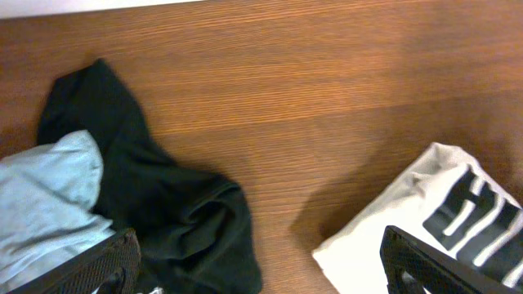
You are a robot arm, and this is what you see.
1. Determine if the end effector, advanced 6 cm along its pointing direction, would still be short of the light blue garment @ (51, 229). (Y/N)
Y
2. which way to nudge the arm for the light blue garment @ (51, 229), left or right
left
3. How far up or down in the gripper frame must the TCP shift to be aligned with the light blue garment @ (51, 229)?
down: 9.8 cm
